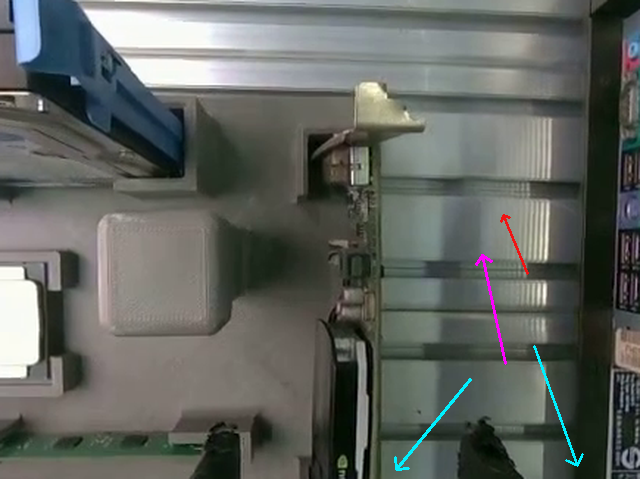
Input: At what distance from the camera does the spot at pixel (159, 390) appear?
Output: Around 27.0 cm
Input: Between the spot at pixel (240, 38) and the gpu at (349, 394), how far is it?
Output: Around 17.7 cm
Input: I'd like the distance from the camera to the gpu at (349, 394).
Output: Around 19.5 cm
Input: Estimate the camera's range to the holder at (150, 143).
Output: Around 19.9 cm
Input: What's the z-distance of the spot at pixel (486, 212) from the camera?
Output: Around 28.0 cm
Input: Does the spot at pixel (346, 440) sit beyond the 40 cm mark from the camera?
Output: No
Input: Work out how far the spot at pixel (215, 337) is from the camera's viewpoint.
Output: Around 27.1 cm
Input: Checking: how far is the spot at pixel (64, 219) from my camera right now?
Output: Around 26.7 cm
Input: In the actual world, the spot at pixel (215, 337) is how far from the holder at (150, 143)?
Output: Around 10.7 cm
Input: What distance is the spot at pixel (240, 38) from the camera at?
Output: Around 27.9 cm
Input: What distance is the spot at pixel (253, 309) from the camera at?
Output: Around 27.2 cm
